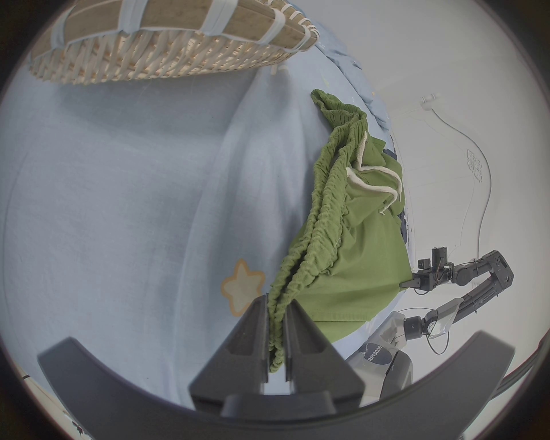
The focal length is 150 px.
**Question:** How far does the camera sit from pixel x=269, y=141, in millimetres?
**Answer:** 126 millimetres

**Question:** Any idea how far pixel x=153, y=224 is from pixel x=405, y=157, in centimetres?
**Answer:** 135.1 centimetres

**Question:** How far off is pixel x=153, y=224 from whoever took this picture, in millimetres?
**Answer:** 66 millimetres

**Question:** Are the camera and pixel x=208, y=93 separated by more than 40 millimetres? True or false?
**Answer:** true

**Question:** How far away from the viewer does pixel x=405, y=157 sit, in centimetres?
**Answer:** 81.8 centimetres

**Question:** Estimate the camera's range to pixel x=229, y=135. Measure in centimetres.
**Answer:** 10.1 centimetres

